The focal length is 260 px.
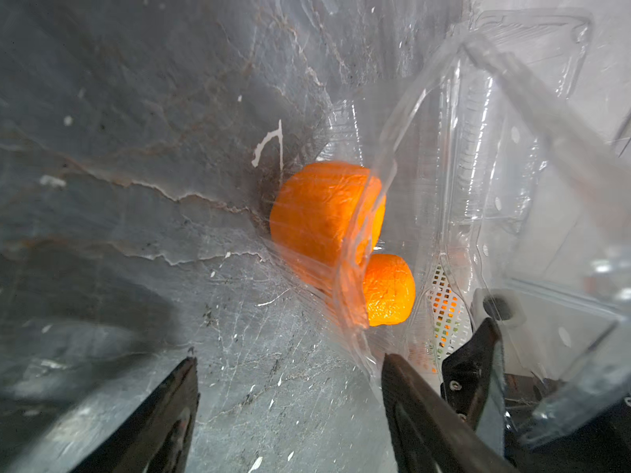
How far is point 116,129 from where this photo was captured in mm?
68

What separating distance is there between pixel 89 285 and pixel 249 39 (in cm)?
9.6

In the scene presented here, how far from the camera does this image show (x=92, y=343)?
75 millimetres

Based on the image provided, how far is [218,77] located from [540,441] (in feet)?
0.778

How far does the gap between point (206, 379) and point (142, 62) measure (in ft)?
0.384

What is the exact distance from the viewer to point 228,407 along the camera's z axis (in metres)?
0.136

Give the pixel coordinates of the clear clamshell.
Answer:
(362, 254)

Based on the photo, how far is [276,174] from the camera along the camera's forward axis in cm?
12.6

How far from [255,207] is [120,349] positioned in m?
0.070

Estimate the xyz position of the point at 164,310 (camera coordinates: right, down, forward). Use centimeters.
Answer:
(-5.5, 2.5, 9.2)

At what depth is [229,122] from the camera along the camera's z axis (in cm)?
9.7

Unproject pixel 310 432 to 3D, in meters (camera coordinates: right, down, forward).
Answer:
(-0.005, 0.160, 0.239)

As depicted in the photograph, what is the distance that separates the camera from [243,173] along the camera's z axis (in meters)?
0.109

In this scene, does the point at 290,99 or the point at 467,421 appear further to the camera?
the point at 467,421

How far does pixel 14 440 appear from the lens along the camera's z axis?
0.064 metres

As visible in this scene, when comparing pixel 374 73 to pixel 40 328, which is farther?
pixel 374 73

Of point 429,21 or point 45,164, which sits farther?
point 429,21

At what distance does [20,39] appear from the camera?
0.049 meters
